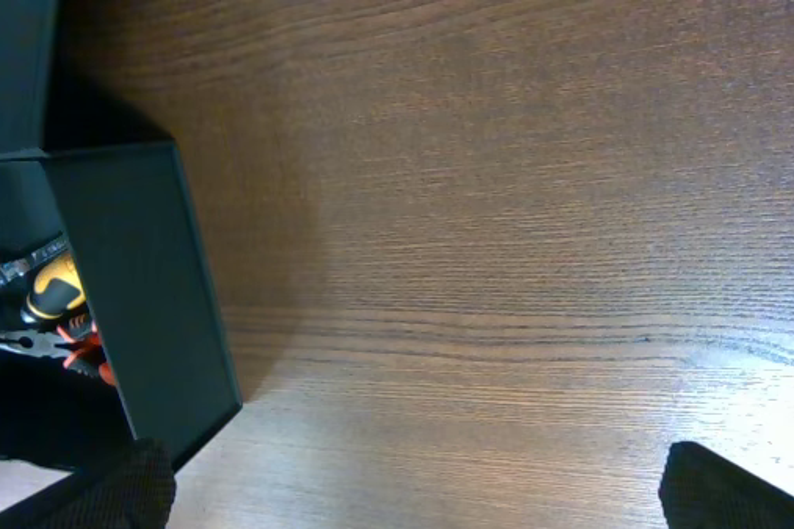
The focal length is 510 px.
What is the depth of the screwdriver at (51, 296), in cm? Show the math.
Physical size ≈ 3.0 cm
Edges: (38, 274), (62, 314)
Size in pixels = √((62 - 38)² + (314 - 274)²) = 47 px
Distance = focal length · physical size / size in pixels = 510 · 3.0 / 47 = 32.6 cm
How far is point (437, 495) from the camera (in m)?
0.331
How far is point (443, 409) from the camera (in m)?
0.306
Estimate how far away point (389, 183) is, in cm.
26.5
